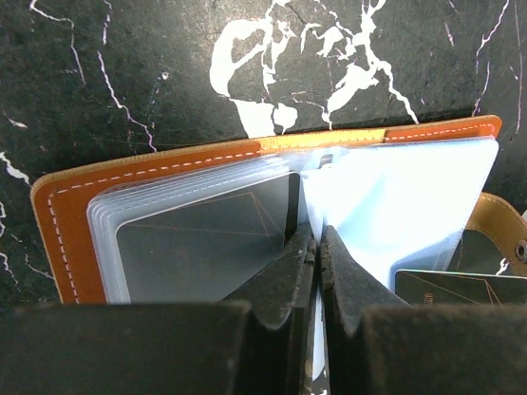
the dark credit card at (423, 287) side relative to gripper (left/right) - Right
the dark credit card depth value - 0.17 m
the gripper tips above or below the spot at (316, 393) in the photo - Above
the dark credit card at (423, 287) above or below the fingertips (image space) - Below
